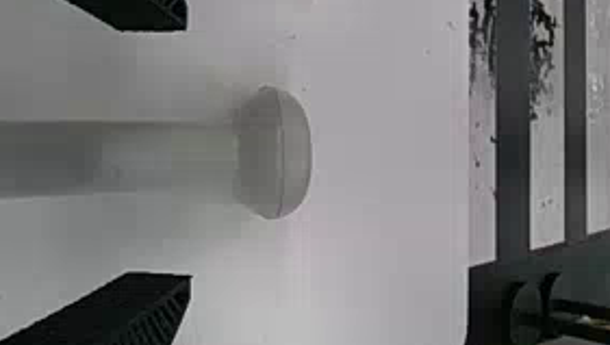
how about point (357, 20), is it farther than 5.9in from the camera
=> Yep
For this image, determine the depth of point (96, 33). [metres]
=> 0.241m
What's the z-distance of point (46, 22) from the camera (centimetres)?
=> 22.7cm
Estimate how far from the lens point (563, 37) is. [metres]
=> 2.338m
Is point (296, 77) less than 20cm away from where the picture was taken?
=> Nope
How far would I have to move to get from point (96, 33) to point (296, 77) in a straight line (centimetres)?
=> 12.2cm
